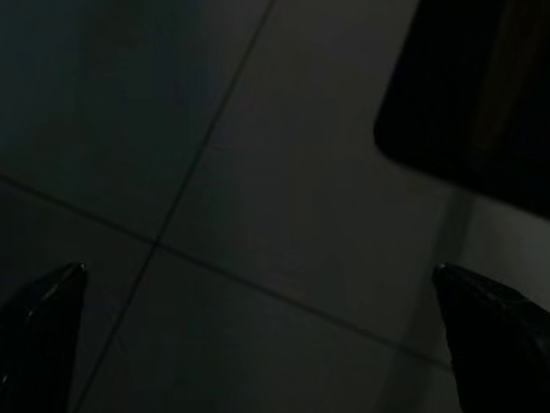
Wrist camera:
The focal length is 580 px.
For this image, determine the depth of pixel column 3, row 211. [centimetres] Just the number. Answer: 76.2
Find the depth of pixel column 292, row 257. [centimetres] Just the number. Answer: 77.3
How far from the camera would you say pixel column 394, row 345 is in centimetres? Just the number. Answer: 74.7
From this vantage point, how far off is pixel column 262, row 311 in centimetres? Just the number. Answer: 74.6
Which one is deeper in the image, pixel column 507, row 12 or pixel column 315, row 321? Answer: pixel column 315, row 321
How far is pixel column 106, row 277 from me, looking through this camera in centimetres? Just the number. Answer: 74.3
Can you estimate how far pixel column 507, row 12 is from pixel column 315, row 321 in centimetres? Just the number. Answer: 41.4
